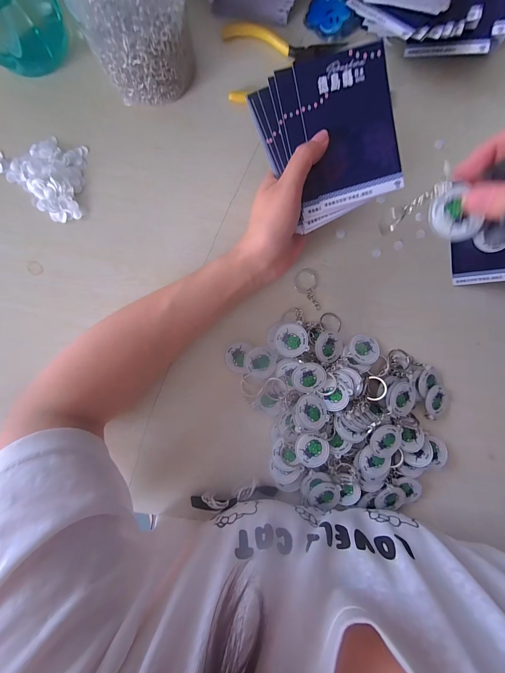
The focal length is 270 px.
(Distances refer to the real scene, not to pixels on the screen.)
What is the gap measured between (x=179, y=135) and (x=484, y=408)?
0.45m

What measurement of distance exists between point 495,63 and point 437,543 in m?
0.47

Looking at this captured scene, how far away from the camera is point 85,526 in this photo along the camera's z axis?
174 mm

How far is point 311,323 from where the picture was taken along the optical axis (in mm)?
276

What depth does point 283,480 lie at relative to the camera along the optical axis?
10.75 inches

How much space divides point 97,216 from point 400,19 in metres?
0.34

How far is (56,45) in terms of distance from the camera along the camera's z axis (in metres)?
0.24

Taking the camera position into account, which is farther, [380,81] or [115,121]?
[115,121]

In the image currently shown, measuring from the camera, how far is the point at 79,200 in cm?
26.1

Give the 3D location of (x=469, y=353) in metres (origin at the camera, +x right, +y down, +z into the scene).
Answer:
(0.241, 0.019, 0.297)

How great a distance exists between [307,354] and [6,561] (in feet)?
0.83

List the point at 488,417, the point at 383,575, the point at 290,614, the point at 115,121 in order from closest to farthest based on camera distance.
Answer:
the point at 290,614 < the point at 383,575 < the point at 115,121 < the point at 488,417

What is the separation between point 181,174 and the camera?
10.56 inches

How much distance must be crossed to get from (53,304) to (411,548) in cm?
39.1

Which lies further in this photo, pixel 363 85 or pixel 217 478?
pixel 217 478

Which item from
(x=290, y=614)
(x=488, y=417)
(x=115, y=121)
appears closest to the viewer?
(x=290, y=614)

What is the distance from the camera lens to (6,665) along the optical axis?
122 millimetres

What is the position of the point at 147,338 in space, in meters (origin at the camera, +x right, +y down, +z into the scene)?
(-0.085, 0.002, 0.218)

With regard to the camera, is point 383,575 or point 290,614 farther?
point 383,575

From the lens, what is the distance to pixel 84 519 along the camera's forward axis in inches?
6.91

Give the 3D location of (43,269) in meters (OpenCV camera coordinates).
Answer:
(-0.206, -0.066, 0.264)

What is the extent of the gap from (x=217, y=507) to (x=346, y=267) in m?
0.28

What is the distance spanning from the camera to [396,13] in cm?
24.6
